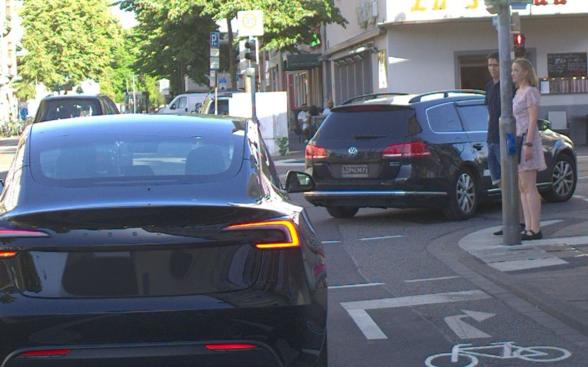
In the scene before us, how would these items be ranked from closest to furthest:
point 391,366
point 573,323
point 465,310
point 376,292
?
1. point 391,366
2. point 573,323
3. point 465,310
4. point 376,292

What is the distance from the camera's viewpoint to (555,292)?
13.2 m

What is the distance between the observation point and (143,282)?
8214 mm

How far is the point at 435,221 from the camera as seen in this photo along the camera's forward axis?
68.8 feet

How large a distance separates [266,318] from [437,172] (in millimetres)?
12279

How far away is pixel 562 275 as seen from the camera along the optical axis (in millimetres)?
14649

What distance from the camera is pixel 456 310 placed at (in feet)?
41.9

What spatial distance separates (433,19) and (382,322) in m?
32.9

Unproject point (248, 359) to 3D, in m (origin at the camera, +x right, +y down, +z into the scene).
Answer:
(-0.20, 0.78, 8.24)

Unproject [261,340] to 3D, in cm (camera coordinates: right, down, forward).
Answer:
(-14, 70, 824)

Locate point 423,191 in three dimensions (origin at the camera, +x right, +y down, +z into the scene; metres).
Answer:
(1.42, 0.09, 20.24)

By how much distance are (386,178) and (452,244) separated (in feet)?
7.61

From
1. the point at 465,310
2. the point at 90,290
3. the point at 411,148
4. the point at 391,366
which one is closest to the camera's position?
the point at 90,290

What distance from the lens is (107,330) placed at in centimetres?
821

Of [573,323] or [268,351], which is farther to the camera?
[573,323]

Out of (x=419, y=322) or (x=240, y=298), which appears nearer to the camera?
(x=240, y=298)

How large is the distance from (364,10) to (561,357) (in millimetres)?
46665

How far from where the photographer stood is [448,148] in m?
20.5

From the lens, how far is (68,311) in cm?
825

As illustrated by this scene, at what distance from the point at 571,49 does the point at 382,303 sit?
33887 millimetres

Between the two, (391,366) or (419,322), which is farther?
(419,322)

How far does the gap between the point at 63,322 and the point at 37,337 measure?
134mm

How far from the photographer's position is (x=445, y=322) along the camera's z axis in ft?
39.7
